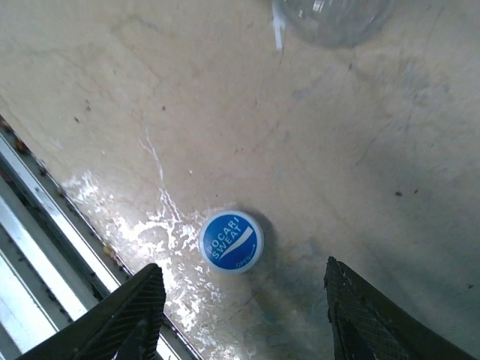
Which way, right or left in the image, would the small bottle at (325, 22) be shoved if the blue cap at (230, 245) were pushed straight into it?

right

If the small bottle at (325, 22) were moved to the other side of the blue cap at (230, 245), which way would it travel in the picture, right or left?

left

